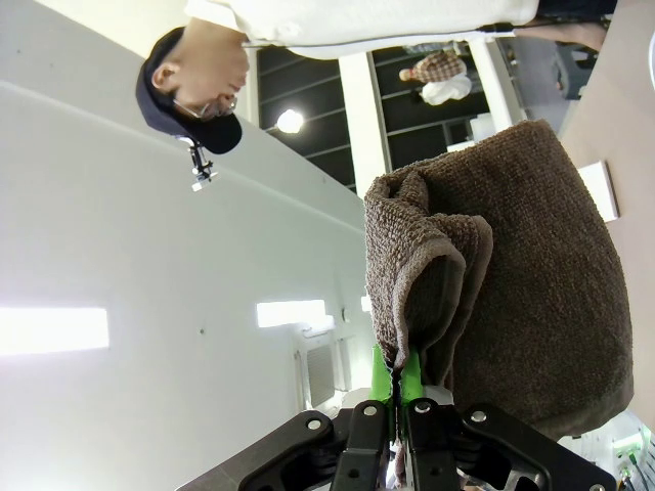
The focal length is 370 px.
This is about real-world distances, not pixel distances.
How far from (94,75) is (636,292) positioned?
2272 mm

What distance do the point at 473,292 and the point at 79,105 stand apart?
1982 mm

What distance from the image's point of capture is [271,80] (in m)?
6.233

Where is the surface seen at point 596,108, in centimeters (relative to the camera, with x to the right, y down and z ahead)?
(47.5, -25.6, 48.6)

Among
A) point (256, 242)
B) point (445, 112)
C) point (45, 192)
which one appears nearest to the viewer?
point (45, 192)

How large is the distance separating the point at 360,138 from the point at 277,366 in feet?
15.420

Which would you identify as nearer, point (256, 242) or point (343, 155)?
point (256, 242)

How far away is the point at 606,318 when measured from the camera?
0.125m

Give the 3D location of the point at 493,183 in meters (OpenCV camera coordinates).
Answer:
(0.072, -0.031, 0.143)

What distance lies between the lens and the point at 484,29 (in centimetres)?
47.7

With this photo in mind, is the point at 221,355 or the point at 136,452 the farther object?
the point at 221,355

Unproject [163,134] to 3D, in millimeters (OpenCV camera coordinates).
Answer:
(-933, -719, 1987)

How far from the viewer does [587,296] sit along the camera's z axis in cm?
12.8

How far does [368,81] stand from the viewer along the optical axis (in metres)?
6.126

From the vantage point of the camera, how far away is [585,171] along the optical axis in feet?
1.751

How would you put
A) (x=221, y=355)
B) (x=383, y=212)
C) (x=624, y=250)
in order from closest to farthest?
(x=383, y=212) → (x=624, y=250) → (x=221, y=355)

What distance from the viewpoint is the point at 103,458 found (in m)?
1.282

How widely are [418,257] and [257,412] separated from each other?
8.286 ft

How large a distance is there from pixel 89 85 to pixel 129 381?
4.914 feet

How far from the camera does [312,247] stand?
3567mm

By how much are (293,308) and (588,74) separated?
2.690m

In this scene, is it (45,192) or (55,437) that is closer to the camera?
(55,437)

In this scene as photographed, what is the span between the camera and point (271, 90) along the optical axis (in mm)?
6227
